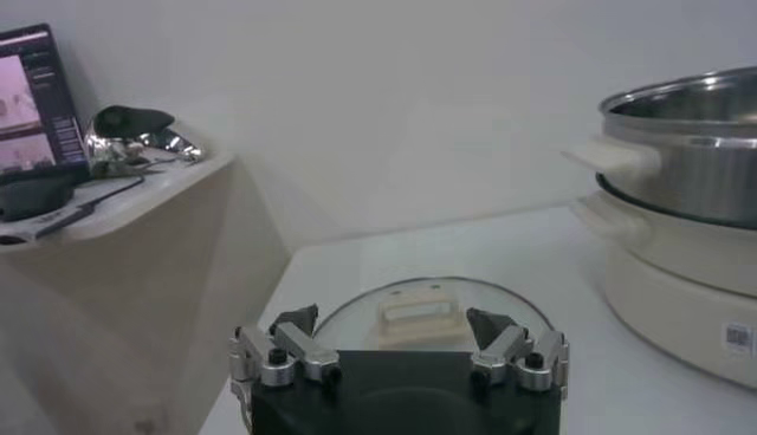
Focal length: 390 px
How long would the handle near [616, 224] be if I held it up to a ruler? (in centimeters) A rough figure will do. Digits only.
8

Tell me which of the lid near [406, 316] and the handle near [616, 224] is more distant from the lens.
lid

